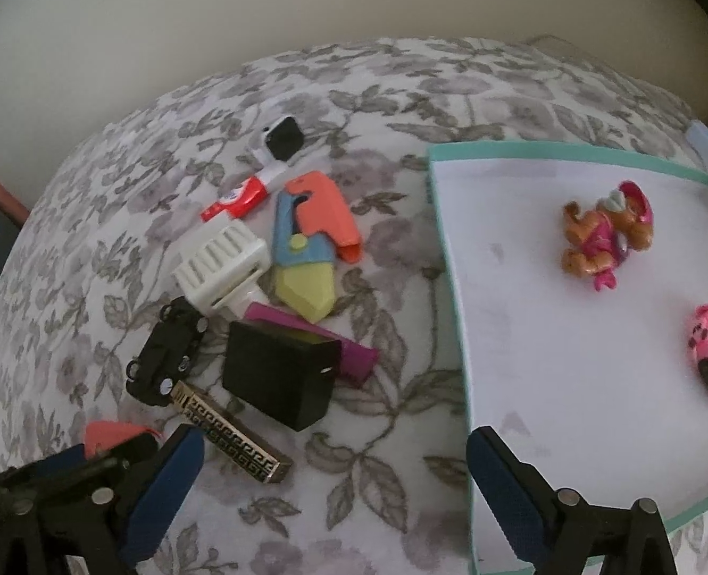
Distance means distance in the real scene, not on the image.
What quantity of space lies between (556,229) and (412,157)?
113 mm

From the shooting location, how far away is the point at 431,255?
0.617 ft

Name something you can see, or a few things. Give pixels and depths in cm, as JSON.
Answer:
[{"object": "toy dog", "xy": [606, 235], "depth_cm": 14.2}]

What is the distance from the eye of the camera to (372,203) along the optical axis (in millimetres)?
215

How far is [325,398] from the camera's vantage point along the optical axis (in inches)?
5.82

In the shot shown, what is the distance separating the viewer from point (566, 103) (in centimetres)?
23.4

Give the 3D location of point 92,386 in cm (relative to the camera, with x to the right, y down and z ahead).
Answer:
(-21.9, 7.5, 20.0)

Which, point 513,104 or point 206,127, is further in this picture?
point 206,127

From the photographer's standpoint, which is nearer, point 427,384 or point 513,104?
point 427,384

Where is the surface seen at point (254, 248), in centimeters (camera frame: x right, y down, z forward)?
(-5.2, -2.1, 16.6)

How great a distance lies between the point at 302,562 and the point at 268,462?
2.41 inches

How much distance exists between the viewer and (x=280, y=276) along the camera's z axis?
18.8 centimetres

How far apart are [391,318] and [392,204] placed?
0.263ft

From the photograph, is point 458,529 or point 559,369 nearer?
point 458,529

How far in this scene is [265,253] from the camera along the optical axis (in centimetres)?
17.6

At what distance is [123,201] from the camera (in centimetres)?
31.1

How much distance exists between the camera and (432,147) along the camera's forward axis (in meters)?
0.185

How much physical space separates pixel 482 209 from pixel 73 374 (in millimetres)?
360
